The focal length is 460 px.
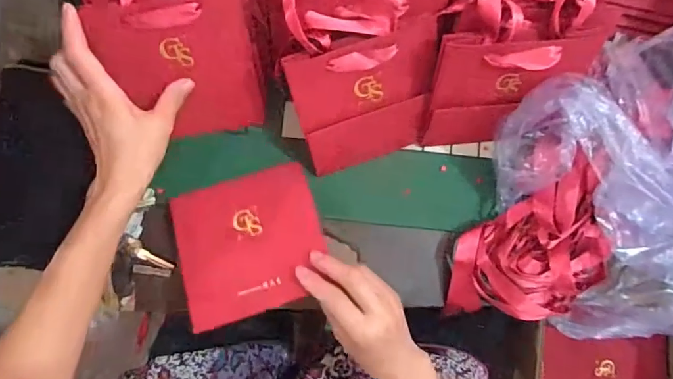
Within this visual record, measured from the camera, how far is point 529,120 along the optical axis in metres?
0.429

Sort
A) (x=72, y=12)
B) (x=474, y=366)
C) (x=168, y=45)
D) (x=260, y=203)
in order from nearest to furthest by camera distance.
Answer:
(x=72, y=12) < (x=168, y=45) < (x=260, y=203) < (x=474, y=366)

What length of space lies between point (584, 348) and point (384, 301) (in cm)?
56.5

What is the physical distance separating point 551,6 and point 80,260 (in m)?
0.446

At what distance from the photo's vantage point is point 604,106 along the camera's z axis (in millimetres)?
369

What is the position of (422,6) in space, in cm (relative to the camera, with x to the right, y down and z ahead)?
(7.4, -15.8, 39.6)

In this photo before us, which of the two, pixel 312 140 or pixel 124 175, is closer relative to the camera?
pixel 124 175

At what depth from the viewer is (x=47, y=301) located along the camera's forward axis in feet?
1.174

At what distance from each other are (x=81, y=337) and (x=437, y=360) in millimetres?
384

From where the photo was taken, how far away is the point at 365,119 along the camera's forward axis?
17.76 inches

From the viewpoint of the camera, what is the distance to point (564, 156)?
1.390ft

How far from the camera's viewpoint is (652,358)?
2.487ft

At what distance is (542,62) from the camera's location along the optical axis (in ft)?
1.306

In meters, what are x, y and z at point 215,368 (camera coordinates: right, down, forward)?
(-0.140, 0.207, 0.528)

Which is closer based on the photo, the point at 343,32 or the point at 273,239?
the point at 343,32

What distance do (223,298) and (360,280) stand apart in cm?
13.2

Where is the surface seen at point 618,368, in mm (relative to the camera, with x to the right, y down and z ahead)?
(470, 297, 763)

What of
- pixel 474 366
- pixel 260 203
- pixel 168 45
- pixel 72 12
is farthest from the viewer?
pixel 474 366

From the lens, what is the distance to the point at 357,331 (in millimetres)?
407

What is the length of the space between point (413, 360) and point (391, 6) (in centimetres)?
32.0

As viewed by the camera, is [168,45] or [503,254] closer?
[168,45]

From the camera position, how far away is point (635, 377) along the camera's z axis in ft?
2.473

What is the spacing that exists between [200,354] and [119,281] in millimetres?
135
